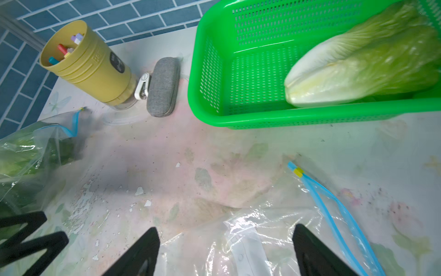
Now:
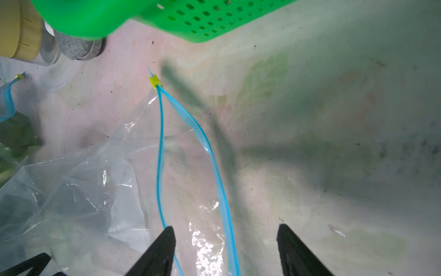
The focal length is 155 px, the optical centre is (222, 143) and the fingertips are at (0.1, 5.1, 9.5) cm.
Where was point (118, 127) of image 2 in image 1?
[165, 158]
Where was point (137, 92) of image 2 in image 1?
[186, 142]
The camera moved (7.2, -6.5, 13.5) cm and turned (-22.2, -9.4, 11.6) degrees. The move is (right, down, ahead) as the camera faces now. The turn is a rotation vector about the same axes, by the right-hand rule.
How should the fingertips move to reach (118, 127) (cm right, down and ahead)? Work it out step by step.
Same point in image 1: (165, 158)
Lens distortion: small
Corrected for the turn = (165, 158) rotated by (22.2, 9.4, -11.6) degrees = (189, 106)
Parallax in x = 189 - 118 = 71 px
Pixels from centre = 189 - 222 = -33 px
Depth = (focal length * move right - pixels from centre * move ahead) / parallax = (155 * 7.2 - (-33) * 13.5) / 71 = (1116 - (-445.5)) / 71 = 1561.5 / 71 = 22.0 cm
Right of the camera ≈ -14.7 cm
Down from the camera ≈ -2.1 cm
From the fingertips = (right, down, depth) - fingertips = (-14.7, -2.1, 22.0) - (0.1, 5.1, 9.5) = (-14.8, -7.2, 12.5) cm
Between the fingers? no
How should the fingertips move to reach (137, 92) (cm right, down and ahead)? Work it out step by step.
Same point in image 1: (186, 142)
Lens distortion: small
Corrected for the turn = (186, 142) rotated by (22.2, 9.4, -11.6) degrees = (205, 85)
Parallax in x = 205 - 137 = 68 px
Pixels from centre = 205 - 222 = -17 px
Depth = (focal length * move right - pixels from centre * move ahead) / parallax = (155 * 7.2 - (-17) * 13.5) / 68 = (1116 - (-229.5)) / 68 = 1345.5 / 68 = 19.8 cm
Right of the camera ≈ -10.8 cm
Down from the camera ≈ -6.1 cm
From the fingertips = (right, down, depth) - fingertips = (-10.8, -6.1, 19.8) - (0.1, 5.1, 9.5) = (-10.9, -11.2, 10.3) cm
Between the fingers? no
